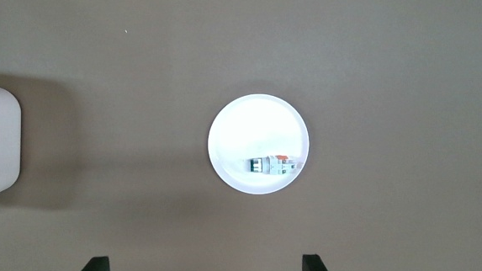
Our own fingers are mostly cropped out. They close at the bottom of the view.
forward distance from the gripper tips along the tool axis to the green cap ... 41.8 centimeters
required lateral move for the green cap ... right
